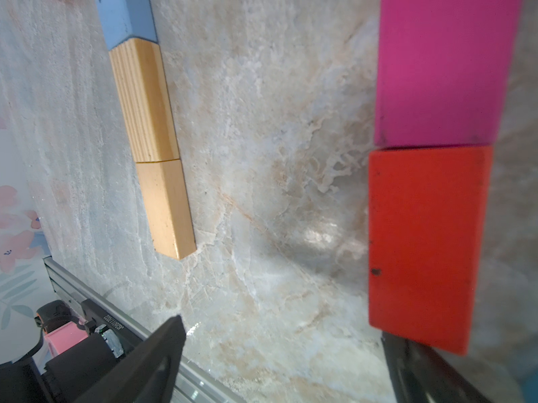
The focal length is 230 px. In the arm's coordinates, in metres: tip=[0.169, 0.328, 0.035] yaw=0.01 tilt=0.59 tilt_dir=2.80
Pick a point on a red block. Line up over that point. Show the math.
Red block: pixel (423, 244)
Spot straight below the gripper: (313, 298)
Error right in the image: about 0.042 m
Error up in the image: about 0.045 m
Image right, in the arm's axes = (cos(yaw), sin(yaw)) = (cos(0.01), sin(0.01)) = (1.000, 0.010)
Image up, in the arm's axes = (-sin(yaw), cos(yaw)) = (-0.010, 1.000)
Move = error right * image right + error up * image up = 0.042 * (1.000, 0.010) + 0.045 * (-0.010, 1.000) = (0.042, 0.045) m
New position = tip + move = (0.169, 0.328) + (0.042, 0.045) = (0.211, 0.373) m
Distance to move = sqrt(0.042^2 + 0.045^2) = 0.062 m
Lined up before the move (within 0.02 m)? 0.062 >= 0.02, so no
